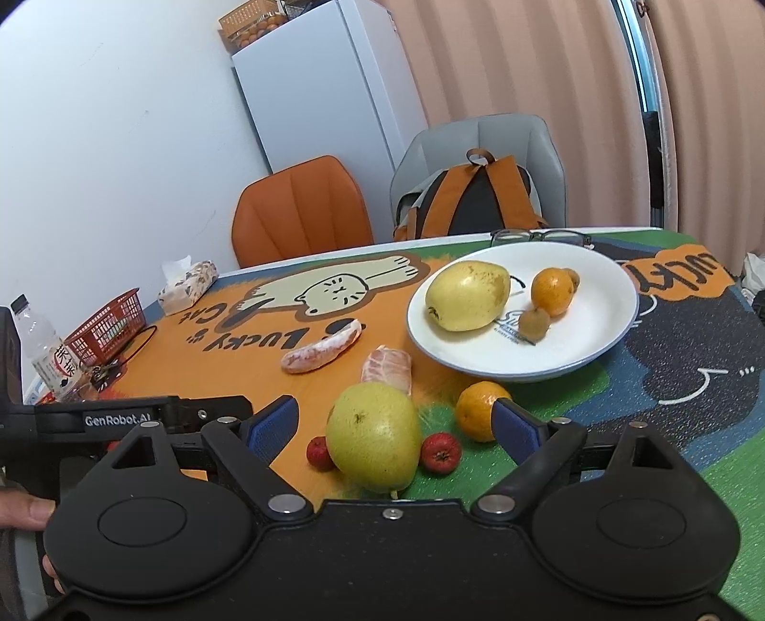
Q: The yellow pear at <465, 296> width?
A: Looks like 7.5 centimeters.
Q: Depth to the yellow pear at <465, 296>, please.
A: It's 29.1 centimeters away.
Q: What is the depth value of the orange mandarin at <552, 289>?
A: Depth: 28.6 centimeters.
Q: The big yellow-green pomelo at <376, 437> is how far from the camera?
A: Approximately 19.4 centimeters.
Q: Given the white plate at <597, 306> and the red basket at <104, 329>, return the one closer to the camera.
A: I'd say the white plate.
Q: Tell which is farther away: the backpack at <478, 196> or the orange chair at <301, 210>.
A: That would be the orange chair.
